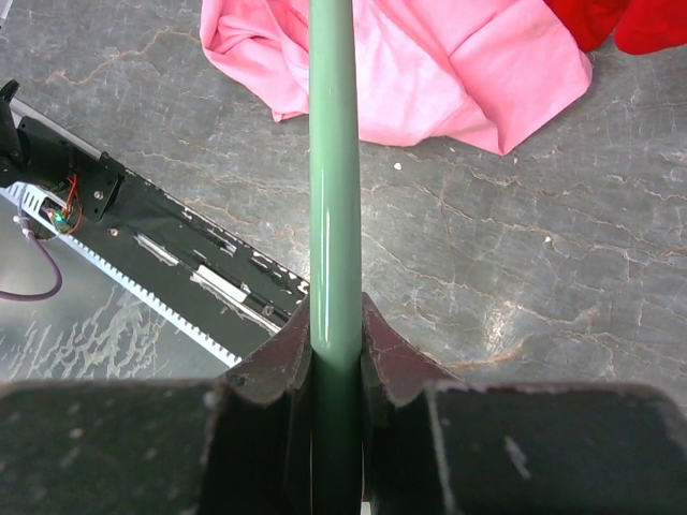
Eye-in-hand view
Q: The t-shirt at pixel 429,63 is how far from the camera?
A: 13.6in
Q: I need to know which of the point at 187,41 and the point at 505,329 is farther from the camera.
A: The point at 187,41
Q: Find the distance between the t-shirt at pixel 429,63 and the point at 636,269.
A: 9.8in
Q: Answer this for the image: the point at 189,200 closer to the camera than the point at 324,384?
A: Nope
Q: please estimate depth for the point at 420,118
A: 14.6in
Q: Estimate depth: the point at 118,64.
A: 21.3in
Q: distance camera the point at 636,269
A: 14.1in
